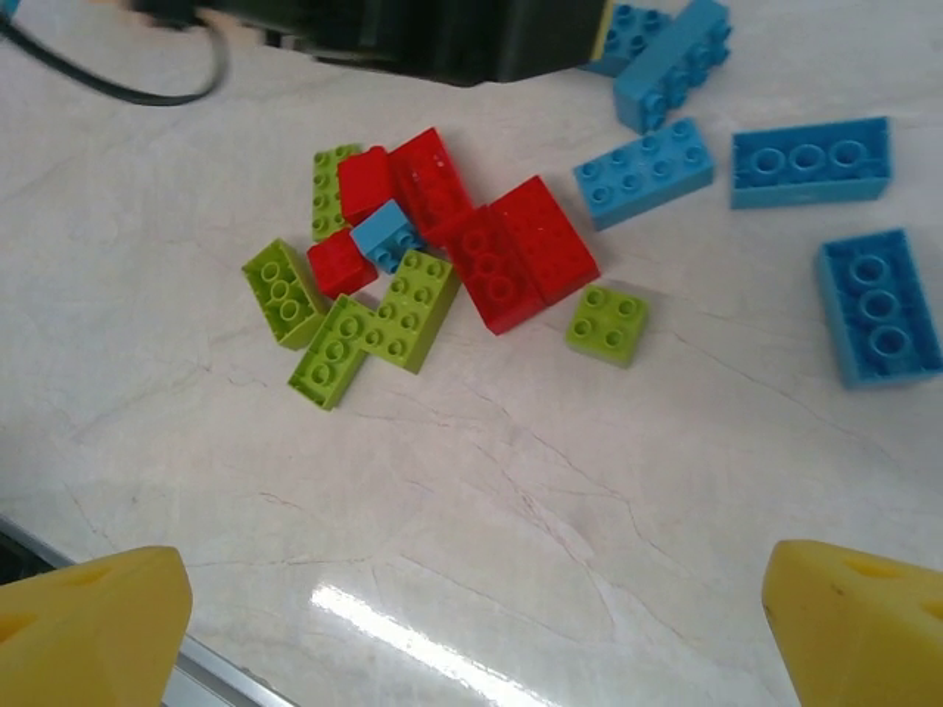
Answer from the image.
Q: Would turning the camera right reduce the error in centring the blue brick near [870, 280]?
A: Yes.
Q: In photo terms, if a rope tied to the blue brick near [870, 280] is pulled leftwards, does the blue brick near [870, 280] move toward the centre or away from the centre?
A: Toward the centre.
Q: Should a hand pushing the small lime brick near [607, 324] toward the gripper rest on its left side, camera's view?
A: No.
